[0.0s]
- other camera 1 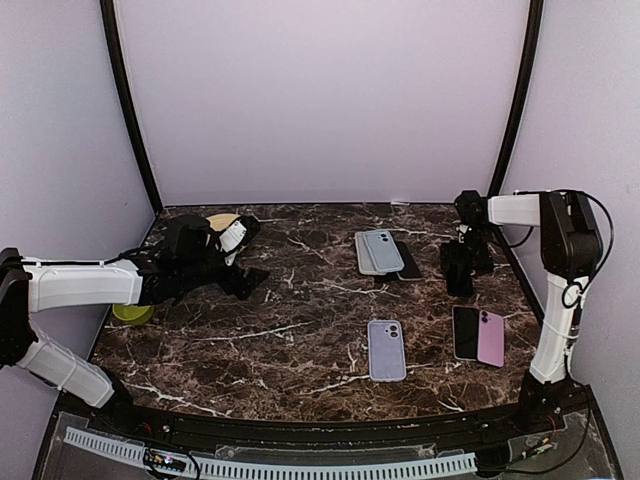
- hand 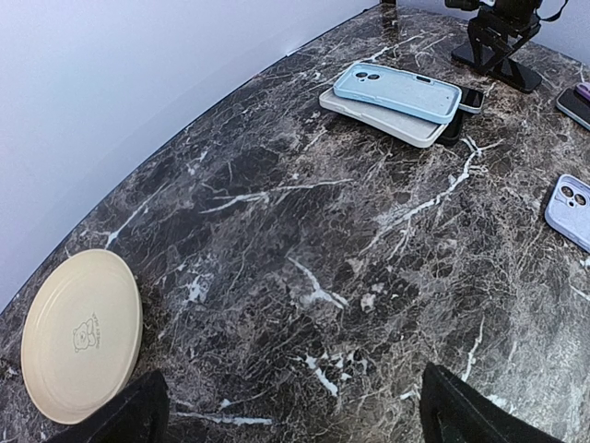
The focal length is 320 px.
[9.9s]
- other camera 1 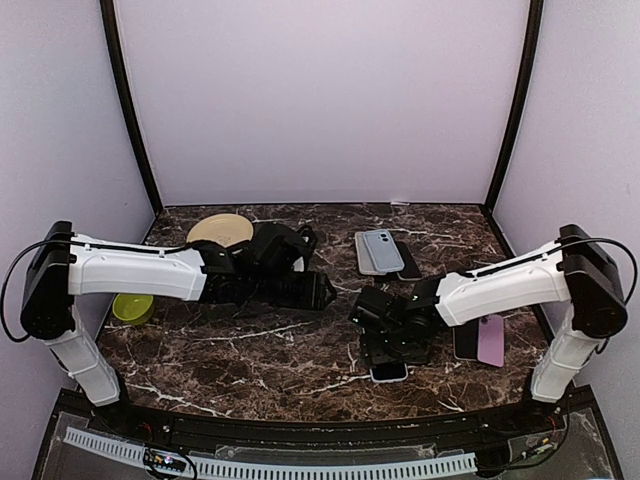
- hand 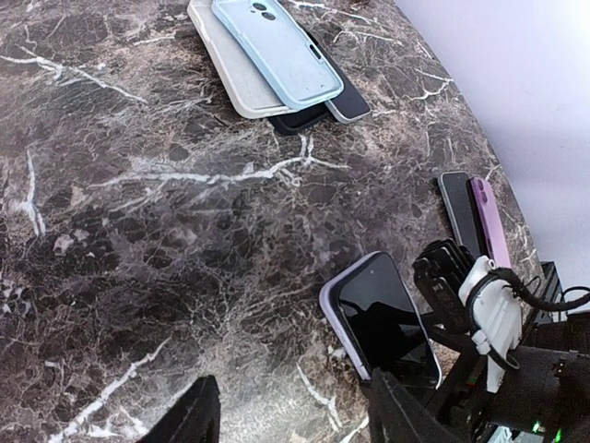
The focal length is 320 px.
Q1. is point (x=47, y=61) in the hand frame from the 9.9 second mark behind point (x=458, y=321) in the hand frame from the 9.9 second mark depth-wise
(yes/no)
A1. yes

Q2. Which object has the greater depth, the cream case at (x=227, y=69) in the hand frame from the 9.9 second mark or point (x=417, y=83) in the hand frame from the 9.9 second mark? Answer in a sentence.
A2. Comparing point (x=417, y=83) in the hand frame from the 9.9 second mark and the cream case at (x=227, y=69) in the hand frame from the 9.9 second mark, the more distant object is point (x=417, y=83) in the hand frame from the 9.9 second mark.

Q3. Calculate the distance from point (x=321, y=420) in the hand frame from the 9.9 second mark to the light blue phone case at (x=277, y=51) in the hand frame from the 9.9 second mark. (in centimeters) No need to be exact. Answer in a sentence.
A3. Measured point to point, point (x=321, y=420) in the hand frame from the 9.9 second mark and the light blue phone case at (x=277, y=51) in the hand frame from the 9.9 second mark are 32 centimetres apart.

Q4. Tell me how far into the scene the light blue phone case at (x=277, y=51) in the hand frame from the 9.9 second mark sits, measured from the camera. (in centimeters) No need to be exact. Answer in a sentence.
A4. The picture puts the light blue phone case at (x=277, y=51) in the hand frame from the 9.9 second mark at a depth of 27 centimetres.

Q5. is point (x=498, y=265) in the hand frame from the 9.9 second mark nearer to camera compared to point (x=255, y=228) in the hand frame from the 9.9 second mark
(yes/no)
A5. no

